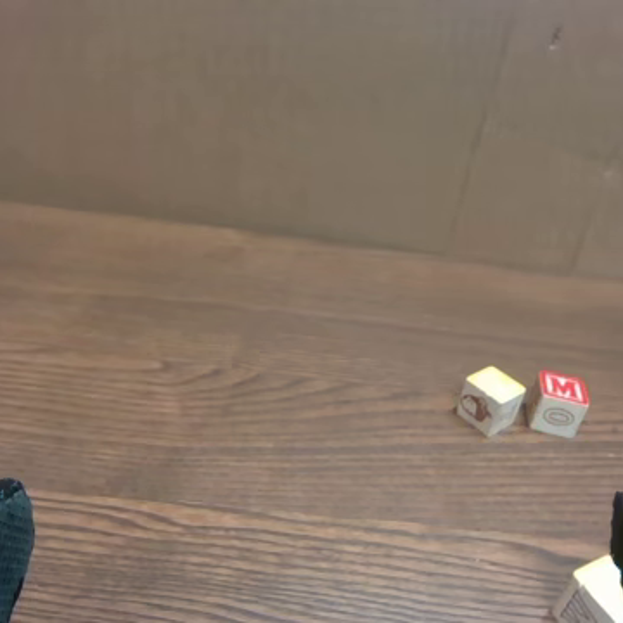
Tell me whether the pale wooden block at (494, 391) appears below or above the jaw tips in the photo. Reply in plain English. The pale wooden block at (494, 391) appears above the jaw tips in the photo.
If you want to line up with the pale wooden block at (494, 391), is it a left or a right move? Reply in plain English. Right, no doubt.
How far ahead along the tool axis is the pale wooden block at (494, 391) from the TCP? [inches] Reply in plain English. Roughly 9.3 inches ahead of the tips.
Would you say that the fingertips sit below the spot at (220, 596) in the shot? No.
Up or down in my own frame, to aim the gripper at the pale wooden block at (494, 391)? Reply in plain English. Go down.
